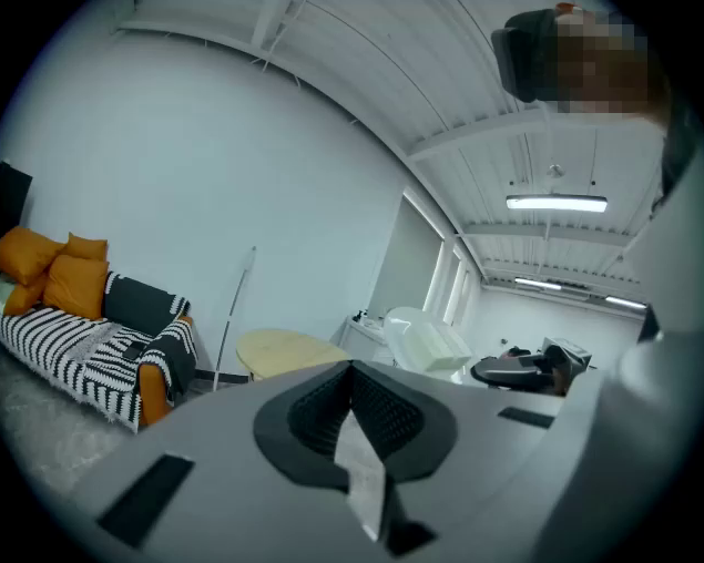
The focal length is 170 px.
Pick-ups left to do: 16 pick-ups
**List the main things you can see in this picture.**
sofa, orange pillows, striped blanket, round table, white pole, ceiling lights

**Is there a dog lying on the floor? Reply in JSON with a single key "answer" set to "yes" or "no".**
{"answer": "no"}

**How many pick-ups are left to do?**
16 pick-ups

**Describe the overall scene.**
This is a wide fisheye view of a bright room with pale walls and a white beamed ceiling with long lights. A sofa with orange pillows and a black-and-white patterned blanket stands on the left, near a round light-wood tabletop. A black and grey gripper fills the lower part of the view, and part of a person is at the upper right with a blurred-out area.

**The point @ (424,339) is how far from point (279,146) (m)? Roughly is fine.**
About 1.5 m.

